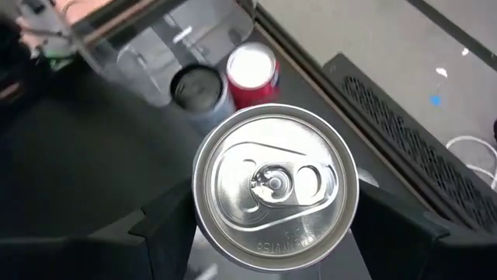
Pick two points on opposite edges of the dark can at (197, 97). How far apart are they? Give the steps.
Physical size ≈ 5.2 cm
Endpoints: (183, 110), (225, 76)
Apparent size = √((225 - 183)² + (110 - 76)²) = 54 px
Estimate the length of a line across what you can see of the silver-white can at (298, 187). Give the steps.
Physical size ≈ 5.6 cm
Endpoints: (192, 187), (358, 187)
Apparent size = 358 - 192 = 166 px
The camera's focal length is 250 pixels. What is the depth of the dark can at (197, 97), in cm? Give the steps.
Depth = focal length · physical size / apparent size = 250 · 5.2 / 54 = 24.1 cm
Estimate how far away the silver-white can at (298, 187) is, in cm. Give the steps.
Depth = focal length · physical size / apparent size = 250 · 5.6 / 166 = 8.4 cm
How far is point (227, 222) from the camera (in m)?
0.082
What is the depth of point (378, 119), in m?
0.665
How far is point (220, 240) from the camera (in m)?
0.081
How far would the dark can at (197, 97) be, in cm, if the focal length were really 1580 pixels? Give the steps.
Depth = focal length · physical size / apparent size = 1580 · 5.2 / 54 = 152.1 cm
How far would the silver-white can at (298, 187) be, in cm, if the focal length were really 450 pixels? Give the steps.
Depth = focal length · physical size / apparent size = 450 · 5.6 / 166 = 15.2 cm
